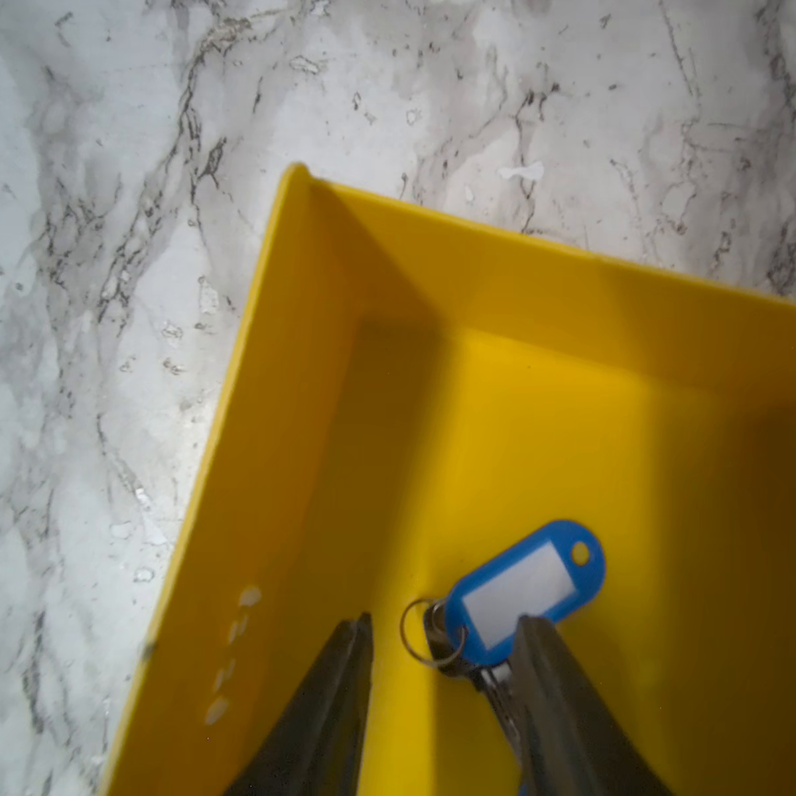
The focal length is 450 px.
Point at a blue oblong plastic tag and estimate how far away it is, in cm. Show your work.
Pixel: (531, 582)
Opposite edges: (454, 638), (598, 542)
Apparent size = √((598 - 454)² + (638 - 542)²) = 173 px
Physical size ≈ 4.9 cm
Depth = focal length × physical size / apparent size = 450 × 4.9 / 173 = 12.7 cm
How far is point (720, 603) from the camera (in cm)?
13.0
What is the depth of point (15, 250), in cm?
14.5
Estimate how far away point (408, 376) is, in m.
0.140
